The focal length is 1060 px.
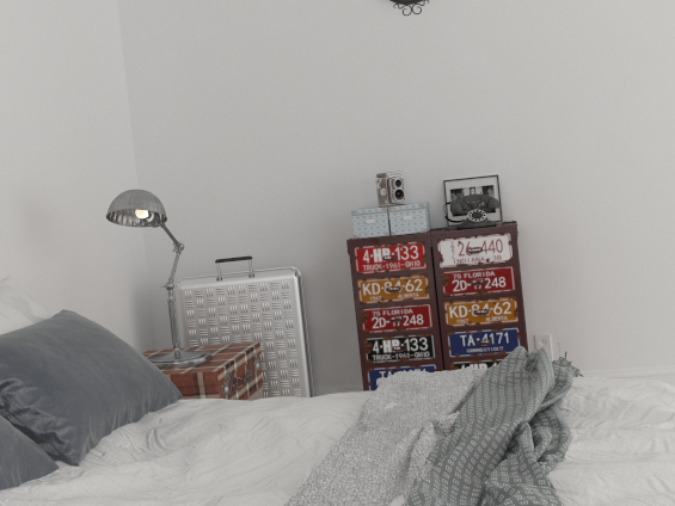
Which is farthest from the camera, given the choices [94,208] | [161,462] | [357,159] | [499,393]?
[357,159]

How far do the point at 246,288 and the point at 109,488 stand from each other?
96.9 inches

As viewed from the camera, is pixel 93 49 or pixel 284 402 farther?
pixel 93 49

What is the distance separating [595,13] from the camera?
4.81m

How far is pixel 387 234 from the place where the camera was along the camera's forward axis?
15.7 ft

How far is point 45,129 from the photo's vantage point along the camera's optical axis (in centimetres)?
427

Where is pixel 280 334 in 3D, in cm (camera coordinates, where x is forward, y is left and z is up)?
(491, 27, -38)

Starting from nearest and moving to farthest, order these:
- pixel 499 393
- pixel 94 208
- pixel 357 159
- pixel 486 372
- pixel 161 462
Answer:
pixel 161 462, pixel 499 393, pixel 486 372, pixel 94 208, pixel 357 159

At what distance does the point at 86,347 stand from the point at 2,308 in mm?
332

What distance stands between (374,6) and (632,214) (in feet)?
5.01

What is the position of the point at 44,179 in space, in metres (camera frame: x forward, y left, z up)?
(4.22, 1.18, 0.30)

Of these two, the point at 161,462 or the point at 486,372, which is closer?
the point at 161,462

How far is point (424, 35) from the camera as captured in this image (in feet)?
16.2

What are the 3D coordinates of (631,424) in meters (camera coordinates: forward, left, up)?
(2.74, -0.75, -0.44)

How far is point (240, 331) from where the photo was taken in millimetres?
4907

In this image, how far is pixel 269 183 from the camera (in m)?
5.13

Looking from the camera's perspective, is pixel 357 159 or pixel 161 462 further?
pixel 357 159

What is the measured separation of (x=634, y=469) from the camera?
7.35 feet

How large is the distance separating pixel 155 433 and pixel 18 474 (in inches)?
24.2

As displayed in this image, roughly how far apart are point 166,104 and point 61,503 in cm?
319

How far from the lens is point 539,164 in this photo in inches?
193

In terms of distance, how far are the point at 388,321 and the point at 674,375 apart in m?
1.32

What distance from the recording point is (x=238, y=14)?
200 inches
